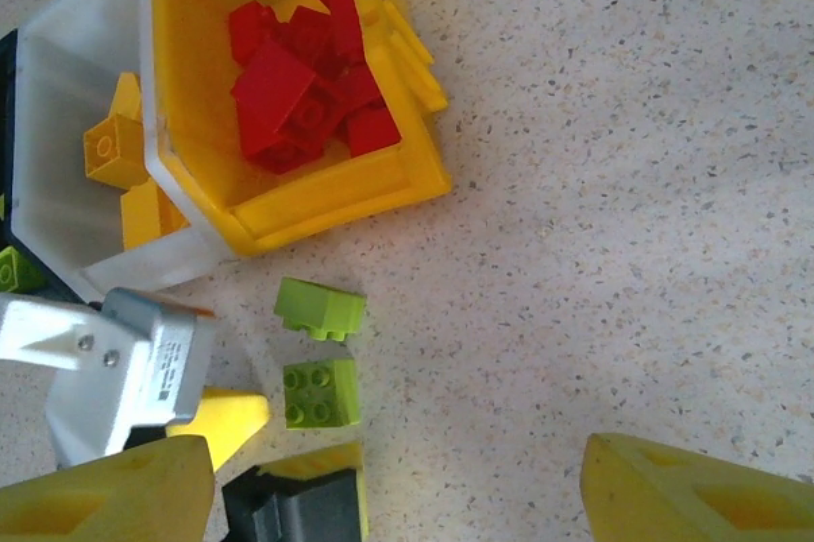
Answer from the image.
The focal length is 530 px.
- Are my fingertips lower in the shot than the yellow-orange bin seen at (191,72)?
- Yes.
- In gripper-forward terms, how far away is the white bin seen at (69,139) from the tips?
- 26.3 cm.
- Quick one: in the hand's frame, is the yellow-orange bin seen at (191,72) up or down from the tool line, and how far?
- 4.3 cm up.
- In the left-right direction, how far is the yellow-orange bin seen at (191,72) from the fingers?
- 10.2 cm to the left.
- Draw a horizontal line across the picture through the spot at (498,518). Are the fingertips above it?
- Yes.
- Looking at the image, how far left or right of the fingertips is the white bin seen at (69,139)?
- 20.4 cm to the left.
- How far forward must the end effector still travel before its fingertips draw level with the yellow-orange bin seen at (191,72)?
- 21.2 cm.
